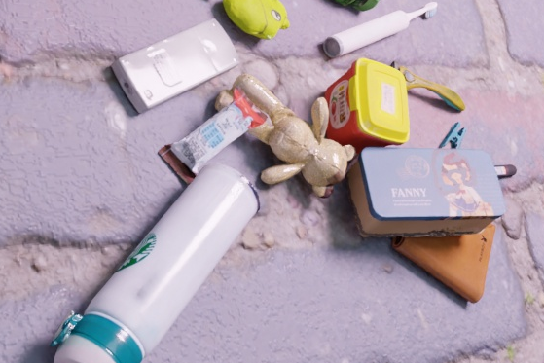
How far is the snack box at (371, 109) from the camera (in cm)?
99.0
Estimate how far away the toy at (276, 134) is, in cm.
92.0
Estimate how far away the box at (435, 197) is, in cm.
98.4
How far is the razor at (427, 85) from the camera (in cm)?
112.3
